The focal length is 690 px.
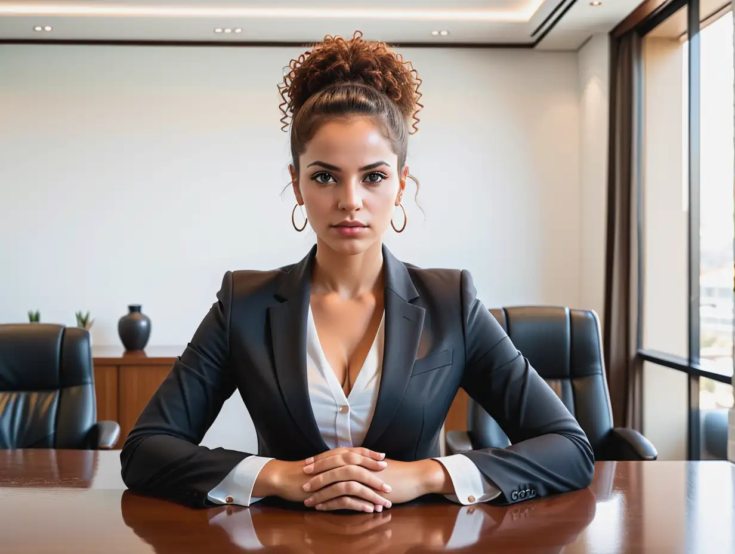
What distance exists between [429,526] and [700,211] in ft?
10.7

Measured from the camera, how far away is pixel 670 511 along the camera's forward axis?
1187 mm

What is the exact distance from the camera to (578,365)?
8.72 feet

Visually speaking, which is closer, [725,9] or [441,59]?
[725,9]

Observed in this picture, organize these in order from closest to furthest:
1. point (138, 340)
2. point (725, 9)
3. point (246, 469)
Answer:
1. point (246, 469)
2. point (725, 9)
3. point (138, 340)

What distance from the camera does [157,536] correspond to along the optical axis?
3.50 ft

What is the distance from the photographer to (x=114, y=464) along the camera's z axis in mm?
1562

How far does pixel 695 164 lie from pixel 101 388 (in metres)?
3.63

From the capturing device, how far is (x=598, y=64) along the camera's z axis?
15.4 ft

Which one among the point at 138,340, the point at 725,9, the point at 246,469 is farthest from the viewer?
the point at 138,340

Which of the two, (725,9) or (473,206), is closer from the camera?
(725,9)

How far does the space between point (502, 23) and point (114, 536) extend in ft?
14.0

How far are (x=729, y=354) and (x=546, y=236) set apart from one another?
1.77m

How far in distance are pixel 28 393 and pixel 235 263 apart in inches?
94.3

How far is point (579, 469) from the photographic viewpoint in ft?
4.34

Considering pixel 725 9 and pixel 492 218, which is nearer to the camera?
pixel 725 9

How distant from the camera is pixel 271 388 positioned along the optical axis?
1.42m

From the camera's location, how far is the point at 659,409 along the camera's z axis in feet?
13.8

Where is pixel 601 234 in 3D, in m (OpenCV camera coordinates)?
(1.58, -0.28, 4.66)

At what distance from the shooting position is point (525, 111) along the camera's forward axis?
505 centimetres

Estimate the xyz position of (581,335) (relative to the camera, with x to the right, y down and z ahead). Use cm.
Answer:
(82, 23, 265)

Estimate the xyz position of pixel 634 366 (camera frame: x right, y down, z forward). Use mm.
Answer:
(1676, 560, 4340)

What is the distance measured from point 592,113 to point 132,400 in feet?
11.7
